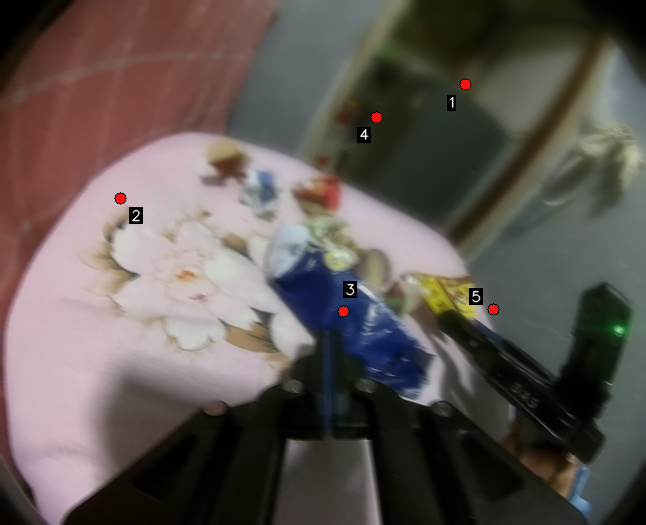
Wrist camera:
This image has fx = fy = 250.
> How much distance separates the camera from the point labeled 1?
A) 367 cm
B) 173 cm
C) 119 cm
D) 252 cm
C) 119 cm
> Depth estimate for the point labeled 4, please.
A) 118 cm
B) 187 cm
A) 118 cm
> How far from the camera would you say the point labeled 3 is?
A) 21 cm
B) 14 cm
B) 14 cm
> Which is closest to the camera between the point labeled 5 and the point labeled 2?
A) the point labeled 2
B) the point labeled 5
A) the point labeled 2
